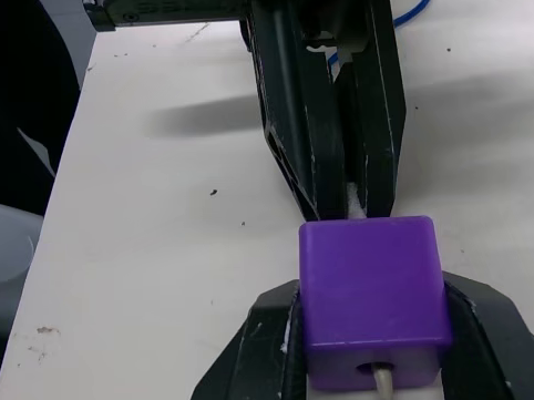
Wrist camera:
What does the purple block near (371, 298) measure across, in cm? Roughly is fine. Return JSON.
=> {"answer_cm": 3}
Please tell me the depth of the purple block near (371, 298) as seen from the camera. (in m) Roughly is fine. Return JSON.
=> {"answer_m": 0.08}
